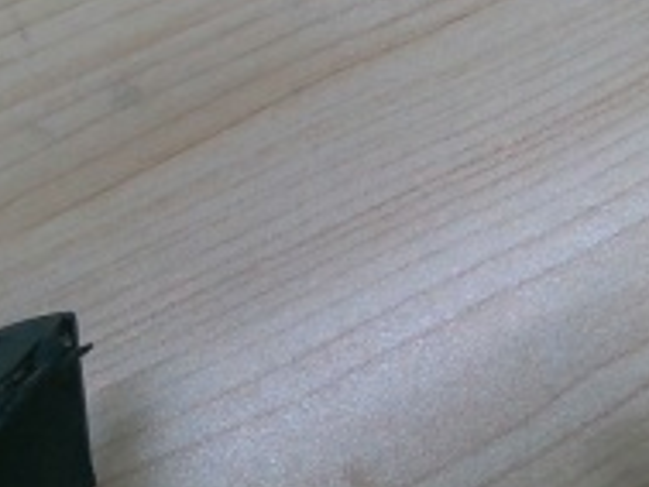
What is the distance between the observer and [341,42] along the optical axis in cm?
13.8

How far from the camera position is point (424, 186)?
0.411 feet

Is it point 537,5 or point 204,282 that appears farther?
point 537,5

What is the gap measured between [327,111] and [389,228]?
25 millimetres

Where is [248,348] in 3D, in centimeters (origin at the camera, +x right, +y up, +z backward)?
(-1.1, -1.6, -11.2)

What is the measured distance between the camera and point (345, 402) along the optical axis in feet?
0.357

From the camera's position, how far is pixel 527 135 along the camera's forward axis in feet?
0.427

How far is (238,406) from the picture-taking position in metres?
0.109

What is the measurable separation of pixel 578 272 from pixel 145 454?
0.072m

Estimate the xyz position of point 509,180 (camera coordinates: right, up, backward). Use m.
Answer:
(0.031, 0.010, -0.126)

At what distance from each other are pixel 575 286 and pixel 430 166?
0.031 m

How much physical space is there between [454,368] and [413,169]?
3.5 cm

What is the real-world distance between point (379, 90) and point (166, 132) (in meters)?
0.038

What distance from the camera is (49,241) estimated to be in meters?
0.120

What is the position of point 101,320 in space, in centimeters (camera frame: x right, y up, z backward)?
(-3.4, -1.2, -11.4)

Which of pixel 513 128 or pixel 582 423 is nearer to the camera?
pixel 582 423

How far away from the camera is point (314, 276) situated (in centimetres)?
11.8

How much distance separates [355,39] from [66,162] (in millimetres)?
56

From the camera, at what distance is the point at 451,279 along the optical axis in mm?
118

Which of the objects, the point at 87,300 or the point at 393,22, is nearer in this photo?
the point at 87,300

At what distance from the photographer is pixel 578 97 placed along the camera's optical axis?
13.4cm
